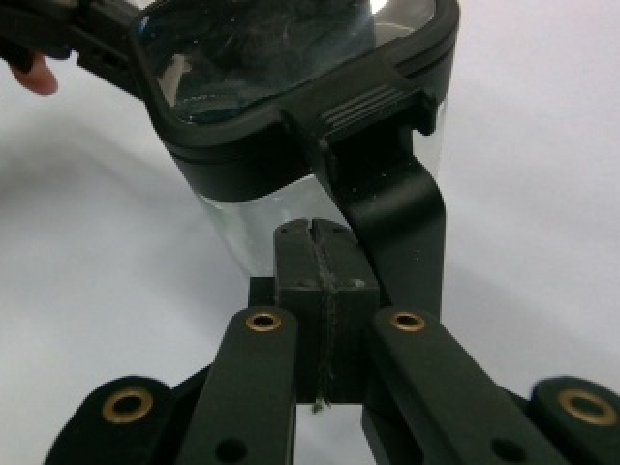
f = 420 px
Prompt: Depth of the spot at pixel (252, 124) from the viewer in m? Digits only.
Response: 0.093

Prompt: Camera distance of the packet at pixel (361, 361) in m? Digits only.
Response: not visible

